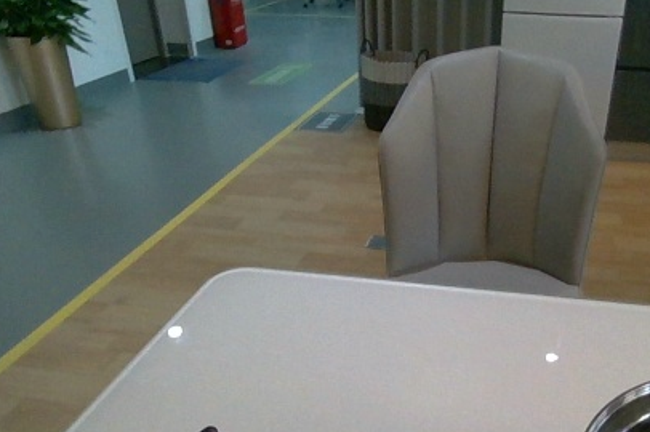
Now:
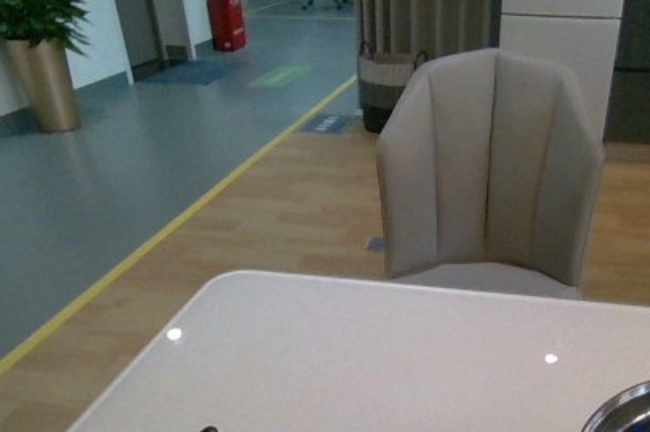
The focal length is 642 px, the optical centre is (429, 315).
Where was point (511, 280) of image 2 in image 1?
[513, 279]
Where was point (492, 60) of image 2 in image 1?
[494, 58]
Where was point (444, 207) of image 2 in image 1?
[445, 205]
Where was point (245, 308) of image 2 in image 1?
[247, 305]
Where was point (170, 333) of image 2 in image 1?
[171, 331]
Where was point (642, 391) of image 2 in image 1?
[647, 390]
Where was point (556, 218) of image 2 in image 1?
[558, 217]
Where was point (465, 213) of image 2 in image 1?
[466, 211]
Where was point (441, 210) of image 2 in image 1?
[442, 208]
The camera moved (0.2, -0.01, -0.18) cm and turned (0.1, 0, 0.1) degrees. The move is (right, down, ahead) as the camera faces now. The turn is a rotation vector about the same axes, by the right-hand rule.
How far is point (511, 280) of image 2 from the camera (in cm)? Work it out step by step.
In image 1: (513, 279)
Lens distortion: small
Without the rotation = (513, 279) rotated by (-0.1, 0, -0.1) degrees = (513, 280)
Shift in x = 513 - 511 = 2 px, too small to triangulate
Depth by eye ≈ 146.0 cm
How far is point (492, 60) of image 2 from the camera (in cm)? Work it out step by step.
In image 1: (494, 58)
Lens distortion: small
Without the rotation = (494, 58) rotated by (-0.1, 0, -0.1) degrees = (494, 59)
Shift in x = 494 - 492 = 2 px, too small to triangulate
Depth by eye ≈ 133.9 cm
